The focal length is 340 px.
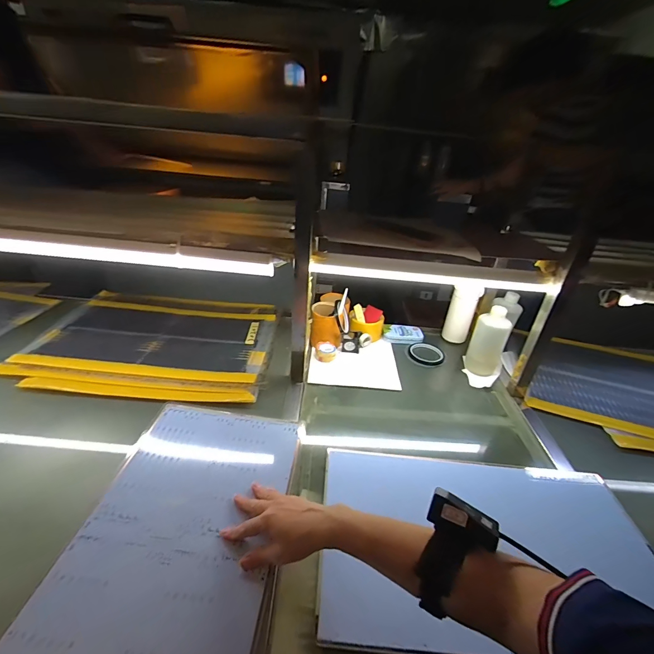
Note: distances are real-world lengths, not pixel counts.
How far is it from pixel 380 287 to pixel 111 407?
1.43 metres

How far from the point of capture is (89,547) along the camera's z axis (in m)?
0.44

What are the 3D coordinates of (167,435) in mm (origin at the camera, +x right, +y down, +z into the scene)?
(-289, 197, 616)

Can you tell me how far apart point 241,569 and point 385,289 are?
1558 millimetres

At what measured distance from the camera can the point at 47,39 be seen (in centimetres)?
192.7

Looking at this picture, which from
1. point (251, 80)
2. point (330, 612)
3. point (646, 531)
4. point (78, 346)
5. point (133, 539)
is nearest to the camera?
point (330, 612)

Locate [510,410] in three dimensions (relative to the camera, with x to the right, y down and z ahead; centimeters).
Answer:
(41.1, 18.7, 75.9)

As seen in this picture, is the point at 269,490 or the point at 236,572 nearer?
the point at 236,572

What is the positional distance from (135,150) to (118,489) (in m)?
1.89

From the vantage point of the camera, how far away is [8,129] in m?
1.13

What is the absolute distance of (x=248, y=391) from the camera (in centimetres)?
71.6

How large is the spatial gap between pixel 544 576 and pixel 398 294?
1525 millimetres

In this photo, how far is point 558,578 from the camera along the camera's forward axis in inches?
12.37

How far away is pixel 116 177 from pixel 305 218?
5.635 ft

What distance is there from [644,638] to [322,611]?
0.31 meters

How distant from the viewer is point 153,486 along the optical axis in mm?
518

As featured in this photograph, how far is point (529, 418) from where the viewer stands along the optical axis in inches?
29.20

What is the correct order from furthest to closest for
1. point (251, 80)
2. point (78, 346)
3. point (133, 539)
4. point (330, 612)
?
point (251, 80), point (78, 346), point (133, 539), point (330, 612)

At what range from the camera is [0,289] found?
3.447 feet

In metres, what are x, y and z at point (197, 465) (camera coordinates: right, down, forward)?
(-0.212, 0.227, 0.558)

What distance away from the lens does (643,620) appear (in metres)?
0.25

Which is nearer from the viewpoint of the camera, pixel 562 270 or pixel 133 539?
pixel 133 539

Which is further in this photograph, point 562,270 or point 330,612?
point 562,270
